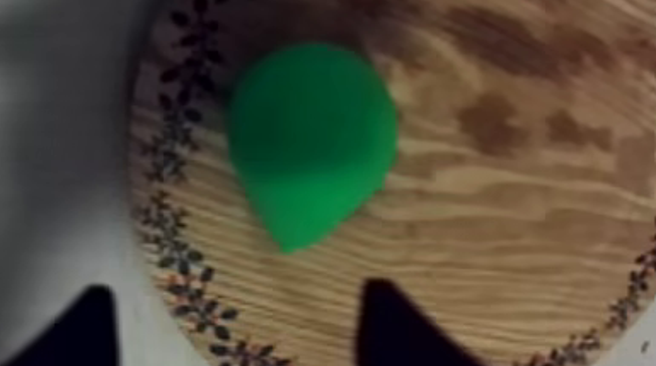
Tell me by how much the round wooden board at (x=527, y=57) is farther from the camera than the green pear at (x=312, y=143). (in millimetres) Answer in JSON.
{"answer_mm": 59}
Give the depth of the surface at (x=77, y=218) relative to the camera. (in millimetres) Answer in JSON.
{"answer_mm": 264}
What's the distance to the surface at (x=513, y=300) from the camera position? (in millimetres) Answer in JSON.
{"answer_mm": 327}
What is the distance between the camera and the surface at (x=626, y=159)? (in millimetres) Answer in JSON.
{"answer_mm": 316}
